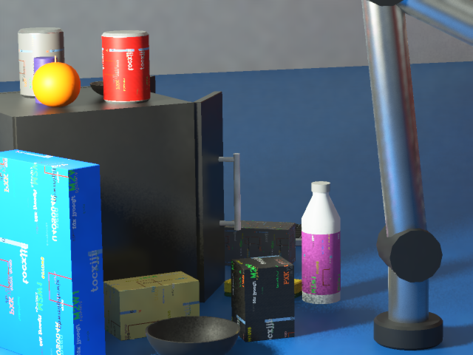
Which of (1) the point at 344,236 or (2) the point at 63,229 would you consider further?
(1) the point at 344,236

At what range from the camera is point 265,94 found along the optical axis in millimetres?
4999

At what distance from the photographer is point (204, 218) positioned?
2325mm

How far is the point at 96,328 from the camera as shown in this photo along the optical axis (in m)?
2.015

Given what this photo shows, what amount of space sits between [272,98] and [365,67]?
101.0cm

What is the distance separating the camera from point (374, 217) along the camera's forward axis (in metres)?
2.979

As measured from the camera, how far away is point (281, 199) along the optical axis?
125.28 inches

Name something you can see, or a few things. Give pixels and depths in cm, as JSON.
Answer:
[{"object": "box", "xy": [260, 240], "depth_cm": 257.0}]

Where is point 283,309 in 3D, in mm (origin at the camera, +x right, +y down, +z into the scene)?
(69, 195, 2141)

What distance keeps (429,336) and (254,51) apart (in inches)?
146.52

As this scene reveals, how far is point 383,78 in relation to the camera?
2027mm

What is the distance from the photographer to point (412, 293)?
6.839 feet

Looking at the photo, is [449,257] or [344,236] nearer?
[449,257]

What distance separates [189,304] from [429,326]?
1.193 ft

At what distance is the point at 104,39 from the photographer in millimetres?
2269

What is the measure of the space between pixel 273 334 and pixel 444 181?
4.301 feet

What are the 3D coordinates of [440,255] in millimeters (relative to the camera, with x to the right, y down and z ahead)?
(290, 111, 2067)

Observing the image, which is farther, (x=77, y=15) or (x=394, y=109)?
(x=77, y=15)
